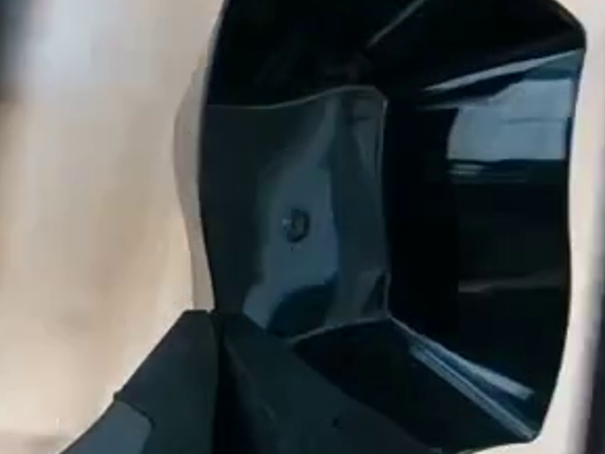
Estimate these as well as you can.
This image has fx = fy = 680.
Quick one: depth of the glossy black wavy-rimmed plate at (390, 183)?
Somewhere near 155 millimeters.
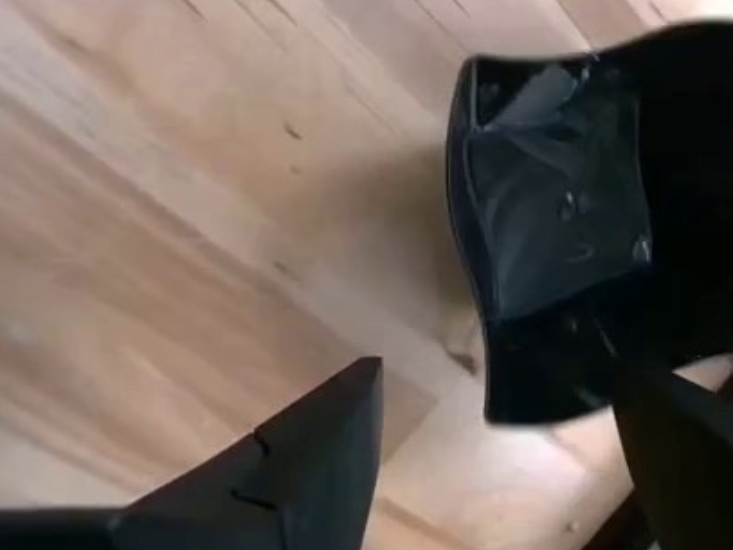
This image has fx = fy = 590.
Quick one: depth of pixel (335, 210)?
Somewhere near 146 millimeters.
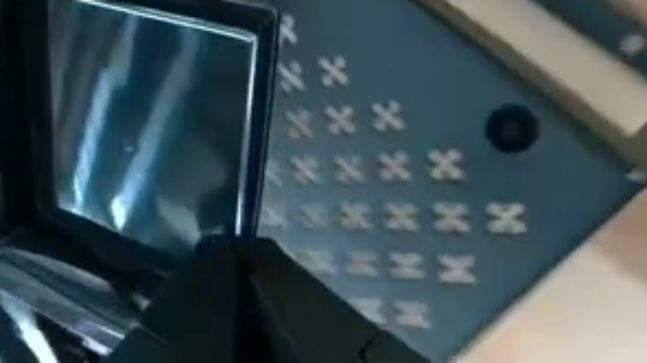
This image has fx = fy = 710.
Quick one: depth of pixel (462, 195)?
Somewhere near 155 millimeters.
